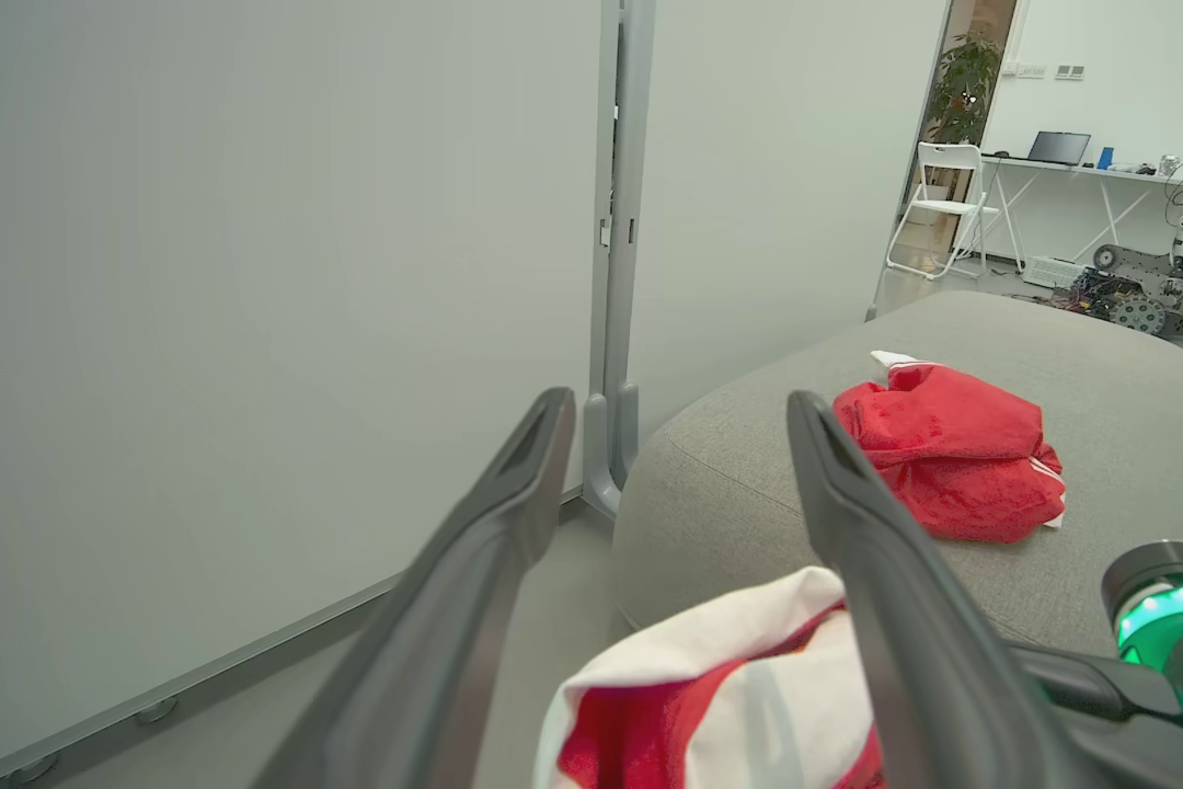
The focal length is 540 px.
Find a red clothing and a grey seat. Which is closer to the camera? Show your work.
Red clothing: pixel (949, 434), depth ≈ 38.8 cm
Grey seat: pixel (710, 529), depth ≈ 48.9 cm
Compare the depths: 38.8 < 48.9
Closer to the camera: red clothing
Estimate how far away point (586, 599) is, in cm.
74.7
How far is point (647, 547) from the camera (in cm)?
54.4
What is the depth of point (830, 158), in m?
1.096
